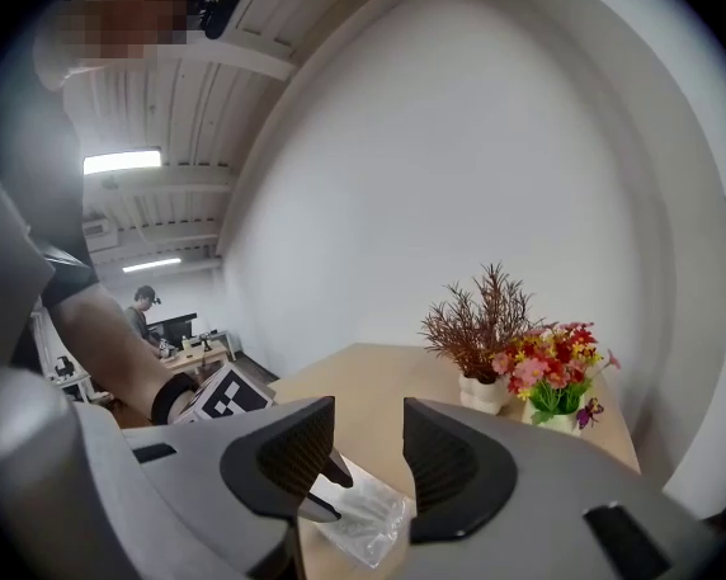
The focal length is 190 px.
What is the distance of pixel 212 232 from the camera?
342.1cm

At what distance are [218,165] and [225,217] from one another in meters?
0.933

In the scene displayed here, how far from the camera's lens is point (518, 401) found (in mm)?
299

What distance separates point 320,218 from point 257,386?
3.840ft

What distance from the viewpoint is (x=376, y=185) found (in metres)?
0.860

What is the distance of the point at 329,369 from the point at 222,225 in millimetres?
3645

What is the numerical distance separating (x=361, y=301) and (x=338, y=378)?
476 mm

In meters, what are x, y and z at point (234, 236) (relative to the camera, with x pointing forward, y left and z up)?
(2.715, 2.058, 0.864)

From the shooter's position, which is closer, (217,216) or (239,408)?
(239,408)

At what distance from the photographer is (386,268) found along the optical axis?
89.9cm

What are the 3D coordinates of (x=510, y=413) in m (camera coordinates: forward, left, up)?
(0.281, -0.296, -0.245)

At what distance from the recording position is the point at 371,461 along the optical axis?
27.1 centimetres

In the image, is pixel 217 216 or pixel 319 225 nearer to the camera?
pixel 319 225

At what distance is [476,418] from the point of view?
0.066m

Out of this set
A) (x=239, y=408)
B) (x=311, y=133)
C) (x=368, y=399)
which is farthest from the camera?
(x=311, y=133)

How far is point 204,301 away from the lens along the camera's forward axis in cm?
411.9

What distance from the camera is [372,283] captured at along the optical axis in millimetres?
973

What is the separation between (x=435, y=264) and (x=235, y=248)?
10.143 ft

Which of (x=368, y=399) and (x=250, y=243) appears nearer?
(x=368, y=399)

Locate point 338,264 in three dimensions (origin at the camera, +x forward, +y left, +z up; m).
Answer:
(1.136, 0.148, 0.152)

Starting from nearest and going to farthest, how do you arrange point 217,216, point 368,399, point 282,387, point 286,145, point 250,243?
point 368,399
point 282,387
point 286,145
point 250,243
point 217,216

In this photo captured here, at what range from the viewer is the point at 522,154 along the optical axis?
0.439 metres

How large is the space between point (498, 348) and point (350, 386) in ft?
1.536
